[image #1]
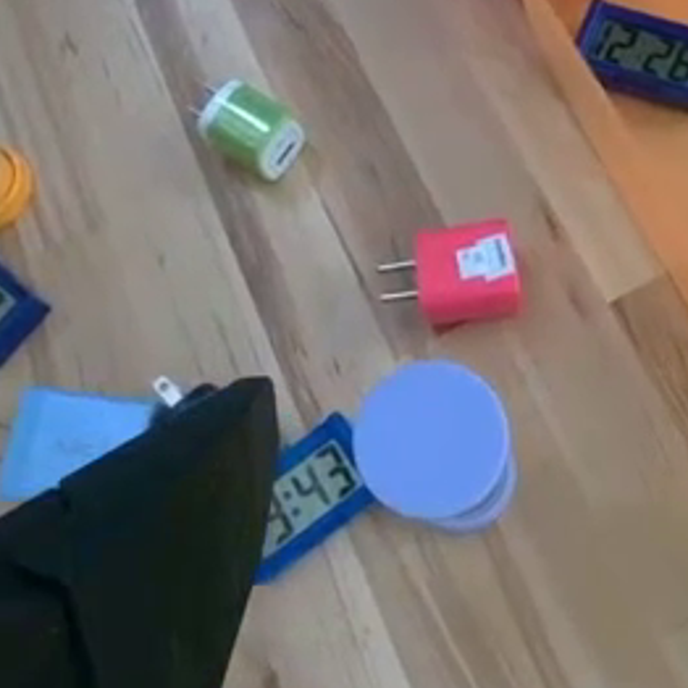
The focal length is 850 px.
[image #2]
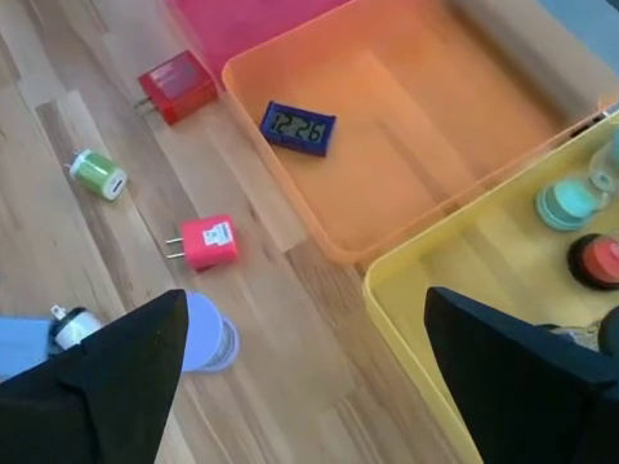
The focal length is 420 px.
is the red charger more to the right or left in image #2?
Left
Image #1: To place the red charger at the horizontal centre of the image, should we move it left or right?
Left
